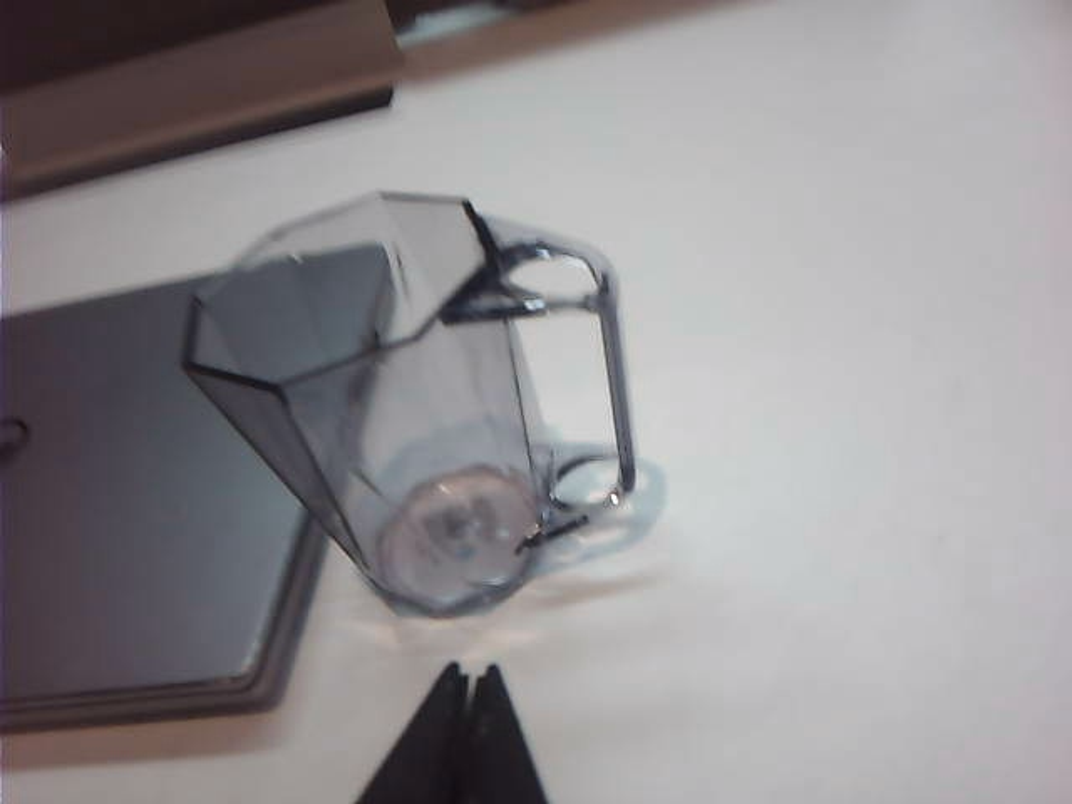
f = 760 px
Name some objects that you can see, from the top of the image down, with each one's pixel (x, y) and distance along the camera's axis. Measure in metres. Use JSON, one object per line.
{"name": "clear plastic mug", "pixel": [367, 349], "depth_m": 0.234}
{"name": "gray laptop", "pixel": [153, 565], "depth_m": 0.251}

